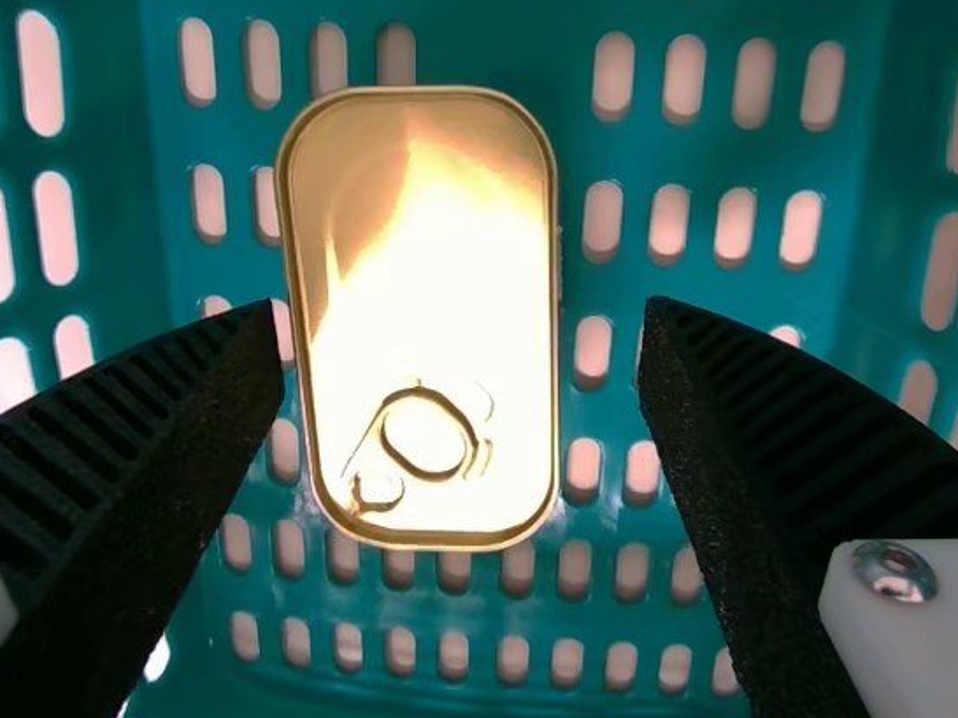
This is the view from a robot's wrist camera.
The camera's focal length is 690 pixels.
What is the real-world size of the can at 423,297 at its longest?
=> 10.3 cm.
How wide is the can at 423,297, so I know how far to open the claw?
=> 5.8 cm.
What's the distance from my viewpoint to the can at 423,297?
=> 14.6 cm.
Please determine how far apart the can at 423,297 and the slotted basket at 711,6 are.
=> 10.5 cm.
